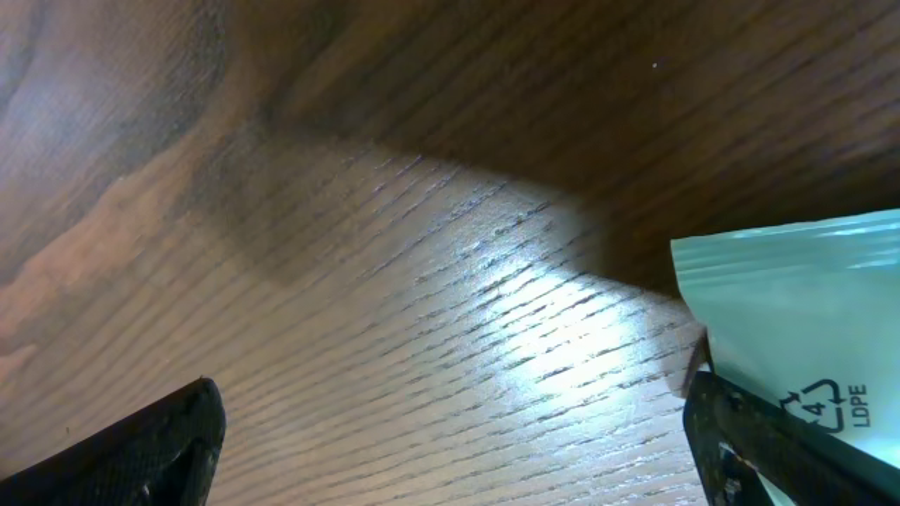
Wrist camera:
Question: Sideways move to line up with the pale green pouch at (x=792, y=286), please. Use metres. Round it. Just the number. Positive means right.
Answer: 0.06

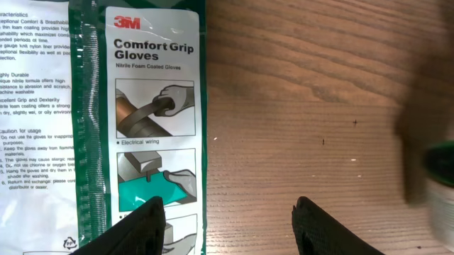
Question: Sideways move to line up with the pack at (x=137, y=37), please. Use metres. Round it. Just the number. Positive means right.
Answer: -0.06

